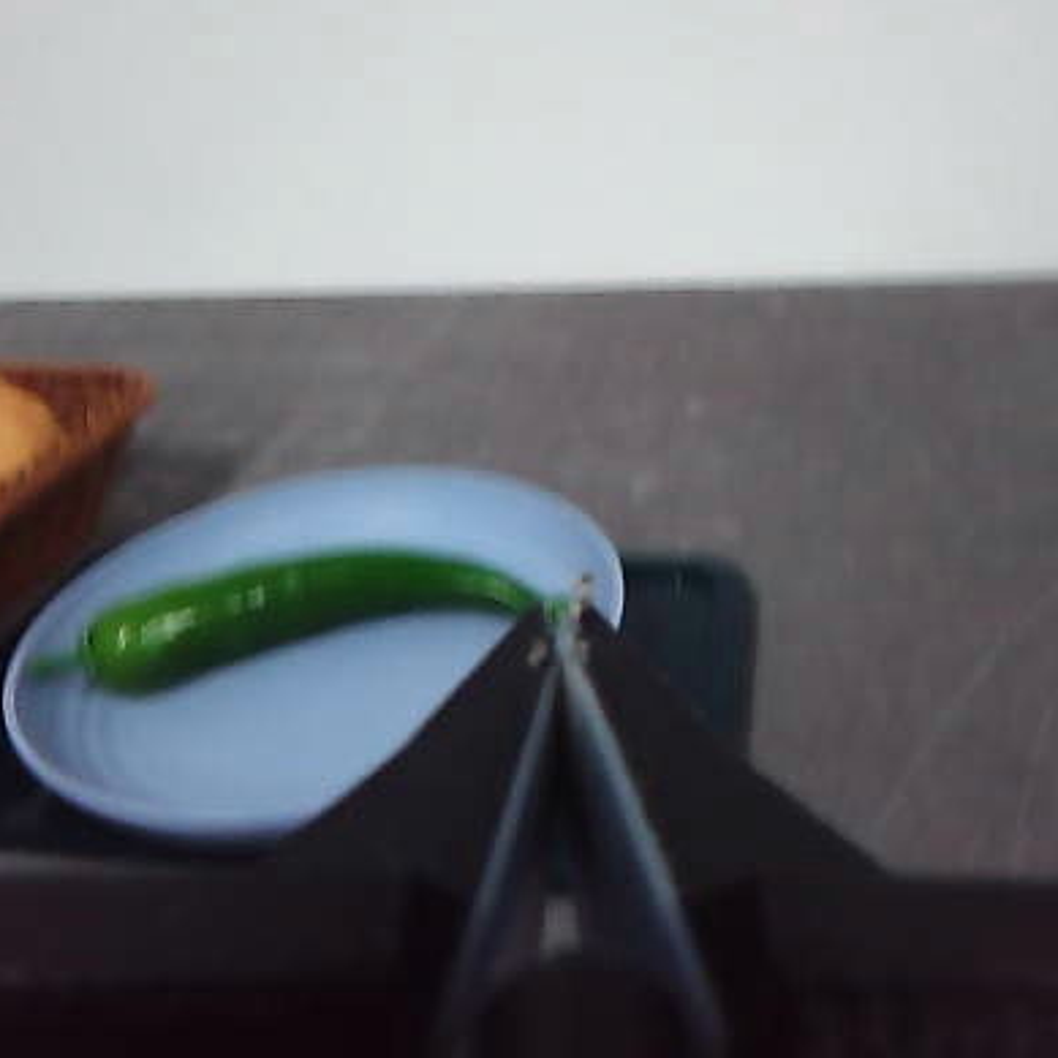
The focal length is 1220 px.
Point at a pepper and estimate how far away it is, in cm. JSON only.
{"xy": [148, 643], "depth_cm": 40.1}
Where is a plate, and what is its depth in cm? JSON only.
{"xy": [232, 757], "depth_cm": 38.2}
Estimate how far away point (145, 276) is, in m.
0.83
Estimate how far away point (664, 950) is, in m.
0.08
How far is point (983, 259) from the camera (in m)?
0.73
